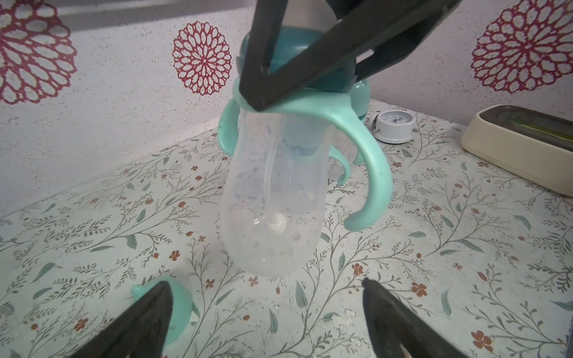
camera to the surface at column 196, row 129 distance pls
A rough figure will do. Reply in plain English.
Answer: It's 24 in away.
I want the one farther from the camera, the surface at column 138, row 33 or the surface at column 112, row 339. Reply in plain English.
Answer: That's the surface at column 138, row 33.
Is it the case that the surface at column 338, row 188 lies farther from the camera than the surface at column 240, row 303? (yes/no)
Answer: Yes.
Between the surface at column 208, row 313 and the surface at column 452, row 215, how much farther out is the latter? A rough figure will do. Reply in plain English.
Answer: Just about 3 in.
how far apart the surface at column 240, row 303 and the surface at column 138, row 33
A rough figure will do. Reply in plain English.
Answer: About 22 in apart.
